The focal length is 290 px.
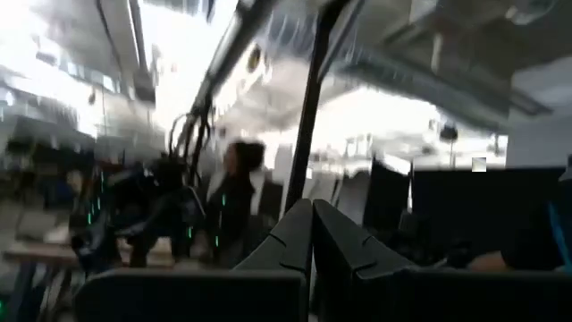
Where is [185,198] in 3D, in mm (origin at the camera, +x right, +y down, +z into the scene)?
(-160, 54, 451)

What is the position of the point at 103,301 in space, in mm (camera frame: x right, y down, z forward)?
(-22, 17, 35)

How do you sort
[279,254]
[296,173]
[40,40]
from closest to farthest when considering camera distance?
[279,254], [296,173], [40,40]

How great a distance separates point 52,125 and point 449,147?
619.4cm

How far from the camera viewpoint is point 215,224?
6.872 feet

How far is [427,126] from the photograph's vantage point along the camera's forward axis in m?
4.241

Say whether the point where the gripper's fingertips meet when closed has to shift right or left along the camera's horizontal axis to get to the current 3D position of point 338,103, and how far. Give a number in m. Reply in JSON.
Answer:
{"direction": "right", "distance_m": 0.706}

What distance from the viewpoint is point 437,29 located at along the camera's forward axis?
2634 millimetres

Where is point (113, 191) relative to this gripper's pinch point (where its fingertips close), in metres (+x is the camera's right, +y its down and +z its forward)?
(-0.278, 0.024, 0.330)

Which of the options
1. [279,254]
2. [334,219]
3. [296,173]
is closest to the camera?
[279,254]

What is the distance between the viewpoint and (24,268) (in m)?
1.458

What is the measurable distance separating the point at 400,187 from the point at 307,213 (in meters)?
2.327

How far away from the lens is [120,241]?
0.431 m

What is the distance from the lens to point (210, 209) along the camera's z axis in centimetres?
213.6

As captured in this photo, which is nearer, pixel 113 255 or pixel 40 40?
pixel 113 255

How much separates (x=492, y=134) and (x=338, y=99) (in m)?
2.333

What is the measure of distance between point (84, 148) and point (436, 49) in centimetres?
521.9

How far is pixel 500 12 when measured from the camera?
2.369 m

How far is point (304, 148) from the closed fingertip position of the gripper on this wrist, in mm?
705

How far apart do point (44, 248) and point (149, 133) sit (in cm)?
369.1

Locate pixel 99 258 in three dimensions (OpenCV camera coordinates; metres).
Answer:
(-0.262, 0.131, 0.398)

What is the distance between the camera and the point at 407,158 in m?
4.292

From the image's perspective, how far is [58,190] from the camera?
15.189 feet

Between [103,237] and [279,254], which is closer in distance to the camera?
[279,254]

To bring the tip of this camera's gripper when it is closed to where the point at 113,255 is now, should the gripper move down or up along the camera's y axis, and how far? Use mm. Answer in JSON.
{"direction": "down", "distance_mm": 112}

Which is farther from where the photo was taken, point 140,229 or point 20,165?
point 20,165

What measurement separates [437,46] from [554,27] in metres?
0.876
